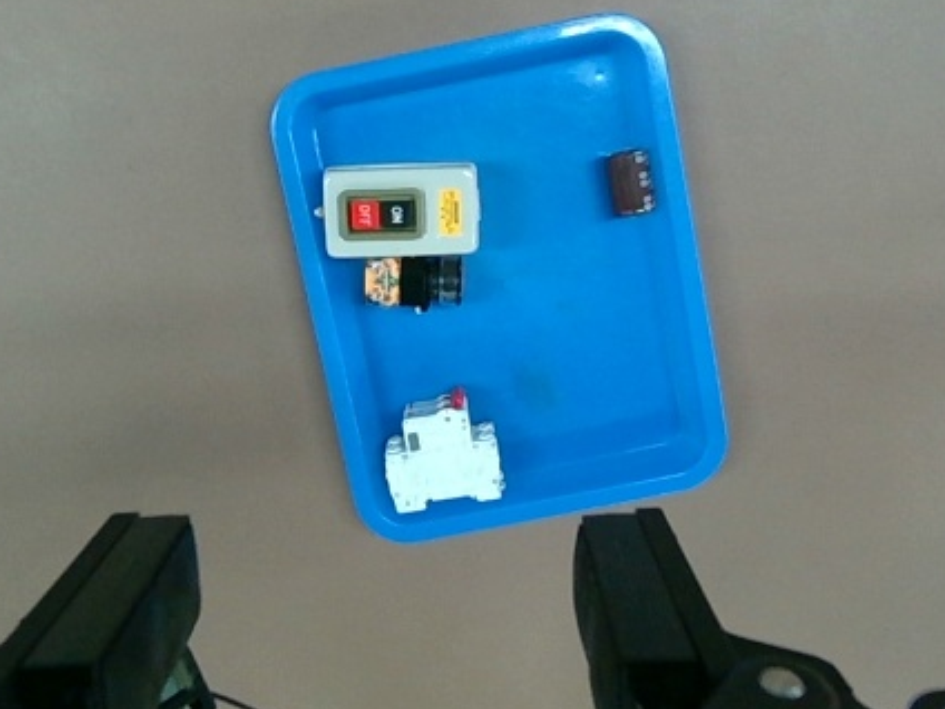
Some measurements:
The real width of the blue tray is roughly 10.3 in.
